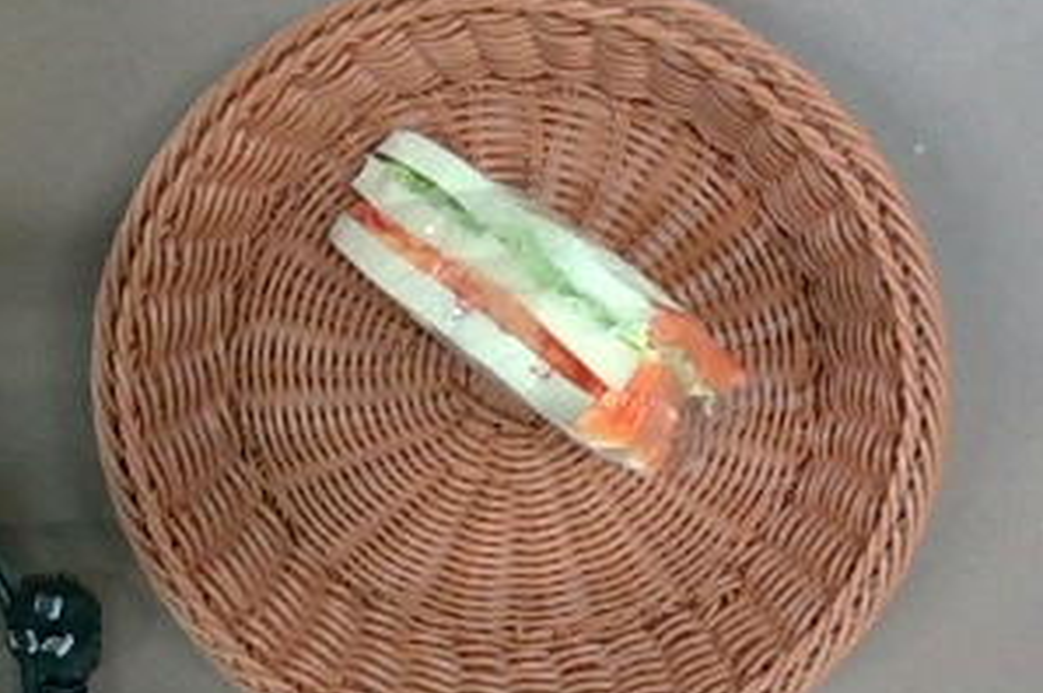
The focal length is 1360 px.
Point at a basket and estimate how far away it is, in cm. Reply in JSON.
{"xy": [306, 603], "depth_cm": 52.1}
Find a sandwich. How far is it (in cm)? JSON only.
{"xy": [519, 295], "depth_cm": 41.1}
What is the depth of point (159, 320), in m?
0.482
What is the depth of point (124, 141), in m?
0.508
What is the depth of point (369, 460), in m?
0.518
